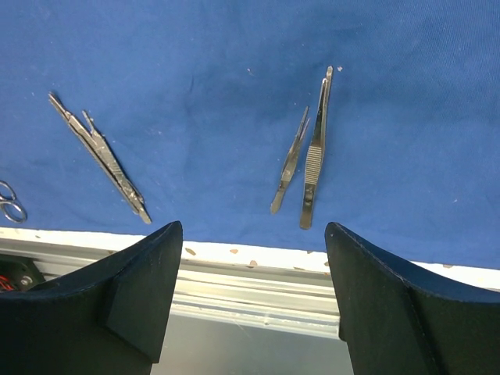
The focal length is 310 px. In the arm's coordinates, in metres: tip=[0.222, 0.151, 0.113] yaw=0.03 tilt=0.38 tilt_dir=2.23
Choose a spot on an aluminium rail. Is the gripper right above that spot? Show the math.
Aluminium rail: pixel (258, 273)
Where the gripper would land: (284, 147)
Error right in the image: about -0.024 m
Error up in the image: about -0.157 m
Image right, in the arm's axes = (cos(yaw), sin(yaw)) = (cos(0.03), sin(0.03)) = (1.000, 0.030)
Image up, in the arm's axes = (-sin(yaw), cos(yaw)) = (-0.030, 1.000)
Move = error right * image right + error up * image up = -0.024 * (1.000, 0.030) + (-0.157) * (-0.030, 1.000) = (-0.019, -0.158) m
Goal = tip + move = (0.222, 0.151) + (-0.019, -0.158) = (0.203, -0.007) m
Length of the move = sqrt((-0.019)^2 + (-0.158)^2) = 0.159 m
Lined up (within 0.02 m)? 0.159 >= 0.02, so no
